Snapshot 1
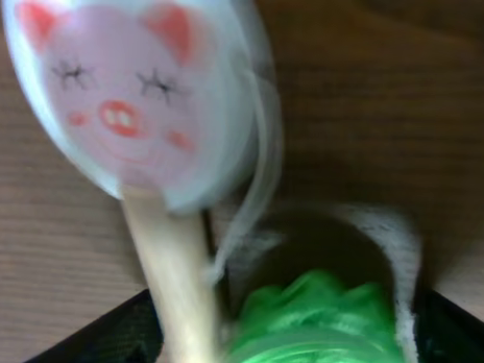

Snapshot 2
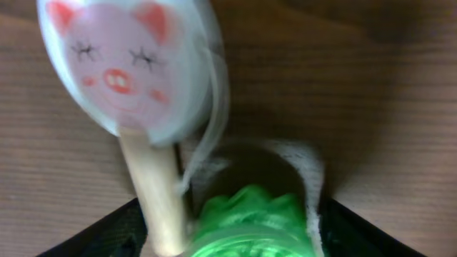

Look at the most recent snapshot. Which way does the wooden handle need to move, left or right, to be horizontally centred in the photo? right
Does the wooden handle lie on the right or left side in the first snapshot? left
